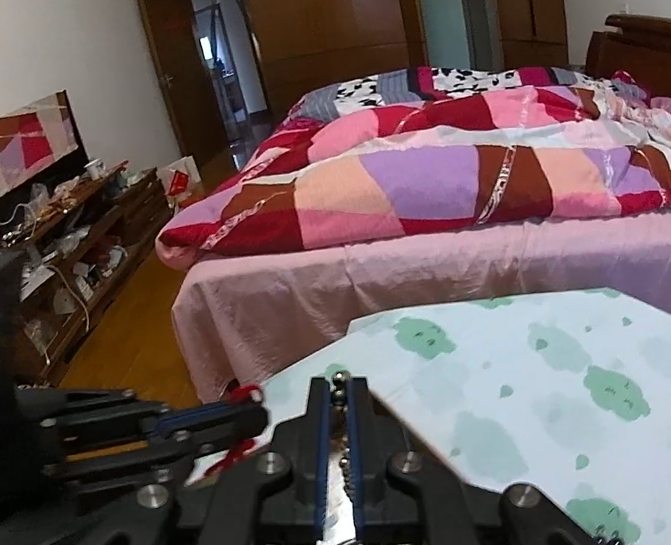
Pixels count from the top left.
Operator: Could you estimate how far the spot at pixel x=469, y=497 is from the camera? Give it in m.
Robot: The spot at pixel x=469, y=497 has a depth from the camera of 0.066 meters.
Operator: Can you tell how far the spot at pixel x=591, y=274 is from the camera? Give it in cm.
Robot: In this image, the depth of the spot at pixel x=591, y=274 is roughly 68.0 centimeters.
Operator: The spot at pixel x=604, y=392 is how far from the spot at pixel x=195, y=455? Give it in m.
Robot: In the real scene, the spot at pixel x=195, y=455 and the spot at pixel x=604, y=392 are separated by 0.305 meters, point to point.
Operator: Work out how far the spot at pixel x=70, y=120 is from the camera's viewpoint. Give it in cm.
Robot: Looking through the camera, the spot at pixel x=70, y=120 is about 164.7 centimeters away.
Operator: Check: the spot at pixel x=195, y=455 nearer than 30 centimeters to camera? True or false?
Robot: True.
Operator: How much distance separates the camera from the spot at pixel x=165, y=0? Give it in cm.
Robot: Along the camera's viewing axis, the spot at pixel x=165, y=0 is 264.0 centimeters out.
